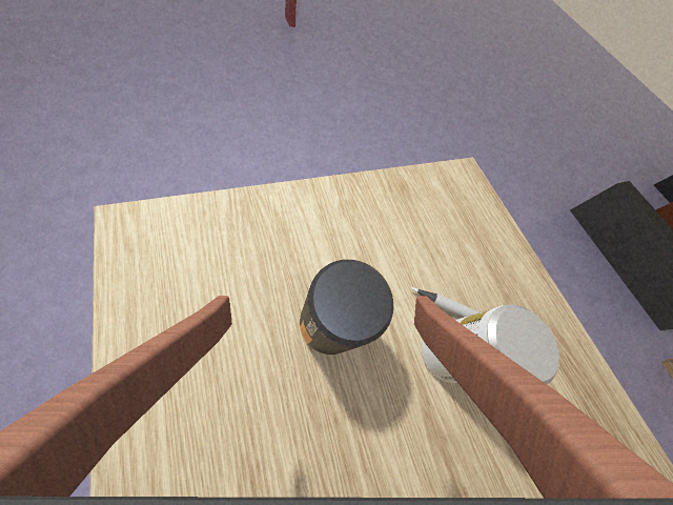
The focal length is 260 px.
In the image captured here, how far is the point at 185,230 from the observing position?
32.4 cm

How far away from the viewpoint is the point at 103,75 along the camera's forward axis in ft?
4.908

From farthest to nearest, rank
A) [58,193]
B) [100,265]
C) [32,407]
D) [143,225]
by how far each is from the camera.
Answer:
[58,193]
[32,407]
[143,225]
[100,265]

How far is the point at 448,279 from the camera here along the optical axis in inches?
14.53

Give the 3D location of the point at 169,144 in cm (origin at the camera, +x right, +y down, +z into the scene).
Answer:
(-89.1, -57.6, 138.5)

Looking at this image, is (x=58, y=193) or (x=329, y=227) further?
(x=58, y=193)

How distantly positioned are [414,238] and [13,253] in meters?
1.544

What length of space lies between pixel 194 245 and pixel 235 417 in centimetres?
19.7

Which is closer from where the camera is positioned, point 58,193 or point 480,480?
point 480,480

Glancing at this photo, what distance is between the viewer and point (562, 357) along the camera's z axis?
0.352m

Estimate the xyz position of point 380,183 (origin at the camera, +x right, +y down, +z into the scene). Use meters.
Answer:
(0.071, -0.112, 0.420)

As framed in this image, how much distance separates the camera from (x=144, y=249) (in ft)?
1.001

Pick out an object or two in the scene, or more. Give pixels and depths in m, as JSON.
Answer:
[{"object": "can", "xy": [346, 307], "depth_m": 0.210}, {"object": "marker", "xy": [447, 303], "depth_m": 0.335}]

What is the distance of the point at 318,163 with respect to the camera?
153.0 centimetres

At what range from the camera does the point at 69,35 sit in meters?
1.575

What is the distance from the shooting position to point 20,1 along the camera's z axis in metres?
1.612

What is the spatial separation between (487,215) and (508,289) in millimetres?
130

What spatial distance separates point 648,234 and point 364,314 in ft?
7.043
